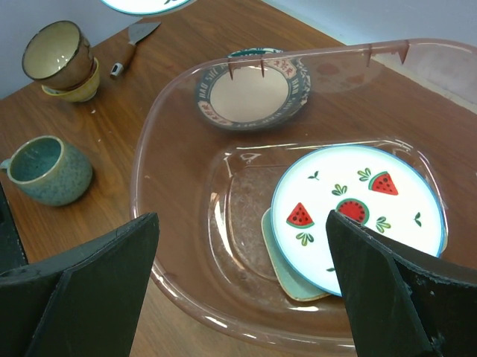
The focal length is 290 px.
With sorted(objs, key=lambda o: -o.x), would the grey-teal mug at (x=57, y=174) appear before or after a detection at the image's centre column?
After
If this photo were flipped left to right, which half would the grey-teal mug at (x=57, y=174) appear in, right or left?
Right
